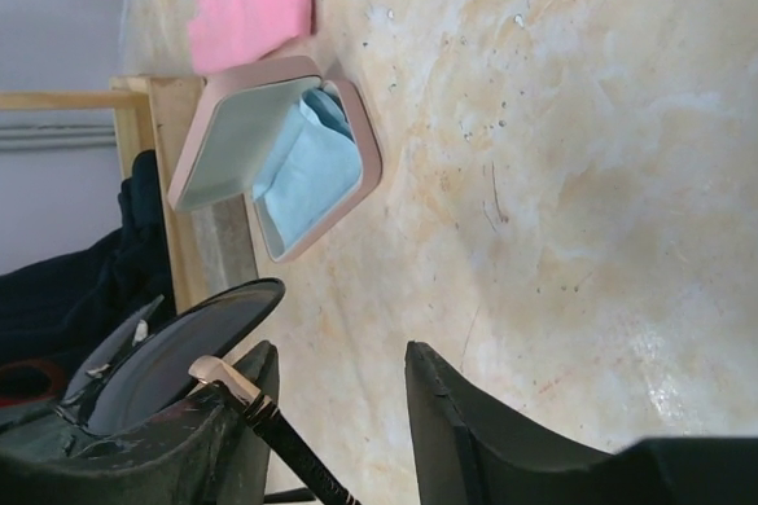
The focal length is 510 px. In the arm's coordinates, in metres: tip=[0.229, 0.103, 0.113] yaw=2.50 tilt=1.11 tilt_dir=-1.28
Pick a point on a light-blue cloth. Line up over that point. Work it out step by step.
Light-blue cloth: pixel (307, 159)
Where the gripper would land: (569, 289)
Error right in the picture ≈ -0.195 m
Error up in the picture ≈ 0.038 m
Picture right, in the arm's axes = (cos(yaw), sin(yaw)) = (cos(2.50), sin(2.50)) = (-0.801, 0.598)
Picture up, in the arm's axes = (-sin(yaw), cos(yaw)) = (-0.598, -0.801)
Move = error right × picture right + error up × picture up = -0.195 × (-0.801, 0.598) + 0.038 × (-0.598, -0.801) = (0.133, -0.147) m
New position = tip + move = (0.229, 0.103) + (0.133, -0.147) = (0.362, -0.044) m
Distance to move = √(0.133² + (-0.147)²) = 0.198 m
Already lined up (within 0.02 m)? 0.198 ≥ 0.02, so no
